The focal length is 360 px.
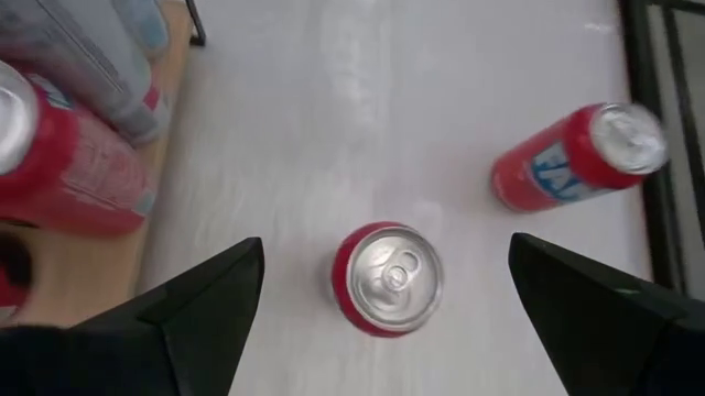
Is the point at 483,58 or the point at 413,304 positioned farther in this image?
the point at 483,58

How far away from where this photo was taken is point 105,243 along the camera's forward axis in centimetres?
23.9

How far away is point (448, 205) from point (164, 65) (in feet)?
0.870

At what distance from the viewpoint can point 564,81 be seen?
397 millimetres

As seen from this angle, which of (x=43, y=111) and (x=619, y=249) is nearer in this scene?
(x=43, y=111)

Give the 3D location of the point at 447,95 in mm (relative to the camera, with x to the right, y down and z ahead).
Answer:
(99, -105, 366)

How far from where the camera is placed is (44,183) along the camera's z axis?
0.473 feet

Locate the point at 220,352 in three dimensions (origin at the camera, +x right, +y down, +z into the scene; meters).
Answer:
(-0.029, 0.034, 0.080)

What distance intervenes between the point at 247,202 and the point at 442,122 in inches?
7.99

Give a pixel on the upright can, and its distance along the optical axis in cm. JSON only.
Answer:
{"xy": [387, 277], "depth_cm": 19.4}

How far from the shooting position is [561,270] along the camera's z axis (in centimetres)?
8.3

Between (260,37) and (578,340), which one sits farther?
(260,37)

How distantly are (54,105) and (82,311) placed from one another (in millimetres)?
149

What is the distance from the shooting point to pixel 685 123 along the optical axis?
1.312ft

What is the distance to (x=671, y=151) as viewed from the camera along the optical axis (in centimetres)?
38.5

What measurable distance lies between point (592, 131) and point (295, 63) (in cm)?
25.4

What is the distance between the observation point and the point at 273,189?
0.314m

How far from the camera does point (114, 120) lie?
0.206m
